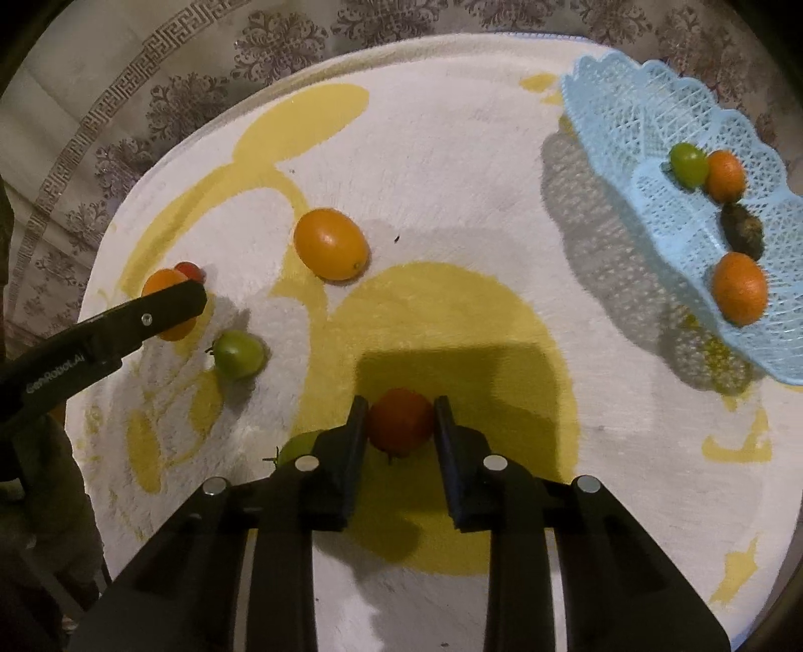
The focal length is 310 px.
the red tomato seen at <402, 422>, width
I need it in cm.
2.8 centimeters

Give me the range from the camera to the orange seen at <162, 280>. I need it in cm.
12.5 centimeters

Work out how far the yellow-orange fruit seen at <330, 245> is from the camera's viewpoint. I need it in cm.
14.6 centimeters

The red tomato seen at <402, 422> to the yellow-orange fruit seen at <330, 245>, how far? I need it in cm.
9.0 centimeters

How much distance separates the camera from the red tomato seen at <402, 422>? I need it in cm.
11.0 centimeters

